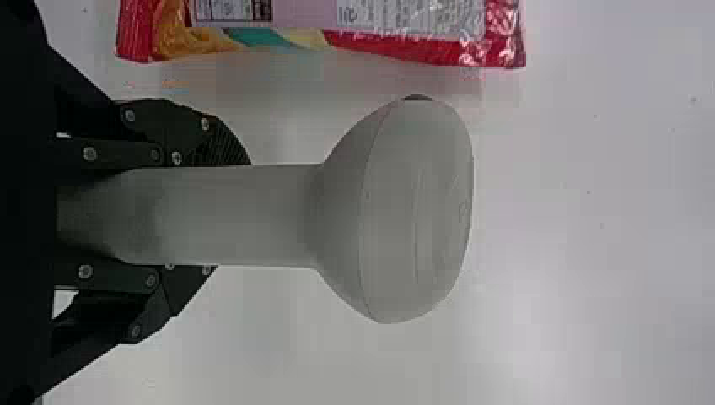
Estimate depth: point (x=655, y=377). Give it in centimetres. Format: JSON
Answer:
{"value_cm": 29.9}
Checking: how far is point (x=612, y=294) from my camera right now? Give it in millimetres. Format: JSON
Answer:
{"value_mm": 292}
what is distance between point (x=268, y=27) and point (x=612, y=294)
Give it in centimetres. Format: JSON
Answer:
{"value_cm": 31.8}
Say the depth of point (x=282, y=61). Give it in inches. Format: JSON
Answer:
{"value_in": 9.3}
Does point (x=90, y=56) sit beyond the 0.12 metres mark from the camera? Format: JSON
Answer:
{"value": true}
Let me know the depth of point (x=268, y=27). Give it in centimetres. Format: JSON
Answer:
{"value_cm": 19.6}
